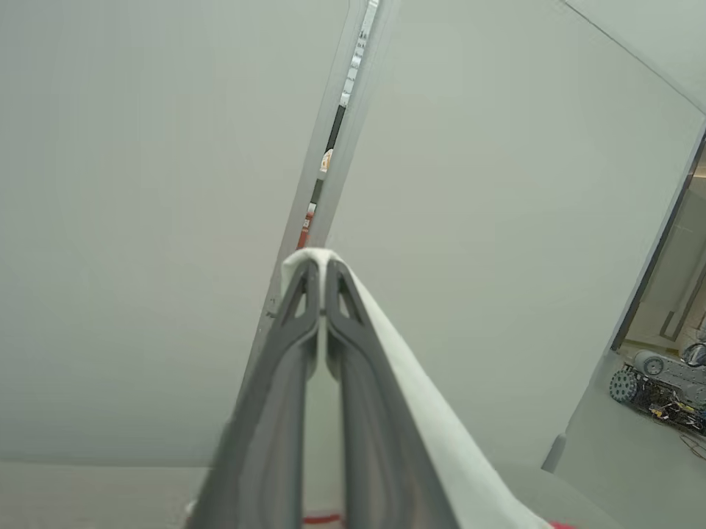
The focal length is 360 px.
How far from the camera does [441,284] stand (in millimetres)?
840

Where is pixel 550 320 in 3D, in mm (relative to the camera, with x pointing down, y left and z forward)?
(150, -524, 1029)

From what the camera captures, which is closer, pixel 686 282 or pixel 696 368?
pixel 696 368

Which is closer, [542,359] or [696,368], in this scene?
[542,359]

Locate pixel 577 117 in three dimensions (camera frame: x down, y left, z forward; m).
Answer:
(-0.344, -0.520, 0.878)

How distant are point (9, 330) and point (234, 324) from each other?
0.364 meters

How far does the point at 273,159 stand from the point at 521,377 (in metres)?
0.889

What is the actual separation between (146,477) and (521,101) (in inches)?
36.84

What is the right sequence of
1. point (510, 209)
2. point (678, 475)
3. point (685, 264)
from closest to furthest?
point (510, 209), point (678, 475), point (685, 264)

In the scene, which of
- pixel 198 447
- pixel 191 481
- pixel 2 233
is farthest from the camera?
pixel 198 447

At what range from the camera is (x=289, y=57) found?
0.571m

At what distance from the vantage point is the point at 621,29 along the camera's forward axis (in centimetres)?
86.1

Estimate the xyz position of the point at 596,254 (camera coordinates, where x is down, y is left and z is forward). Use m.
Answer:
(-0.028, -0.646, 1.033)

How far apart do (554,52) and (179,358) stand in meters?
0.995

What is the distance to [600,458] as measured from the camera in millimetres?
1792

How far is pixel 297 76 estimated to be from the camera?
1.919 ft

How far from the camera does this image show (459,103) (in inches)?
28.96

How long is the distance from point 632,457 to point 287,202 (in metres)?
2.221

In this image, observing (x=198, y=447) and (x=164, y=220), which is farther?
(x=198, y=447)

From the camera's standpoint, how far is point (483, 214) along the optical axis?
0.839m

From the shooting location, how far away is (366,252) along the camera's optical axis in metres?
0.737

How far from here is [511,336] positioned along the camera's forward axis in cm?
98.5

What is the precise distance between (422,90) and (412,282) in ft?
1.270
